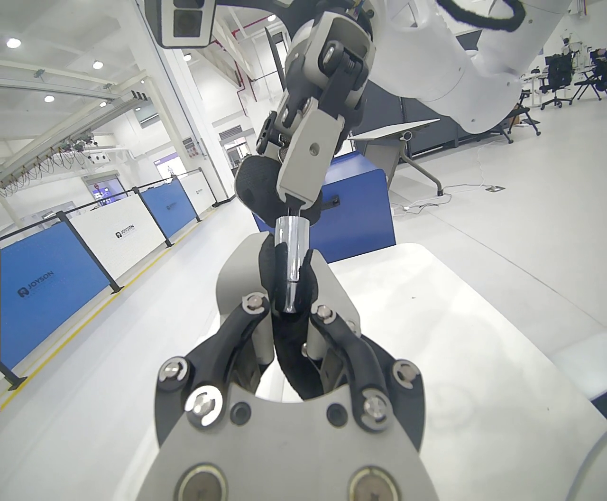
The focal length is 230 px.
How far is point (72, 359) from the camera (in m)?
1.86
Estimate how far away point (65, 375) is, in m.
1.67
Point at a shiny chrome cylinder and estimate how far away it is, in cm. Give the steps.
Location: (291, 232)
Edges: (292, 215), (292, 312)
Apparent size = 312 - 215 = 97 px
True size ≈ 5.0 cm
Distance from the camera = focal length × true size / apparent size = 230 × 5.0 / 97 = 11.9 cm
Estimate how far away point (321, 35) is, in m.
0.12
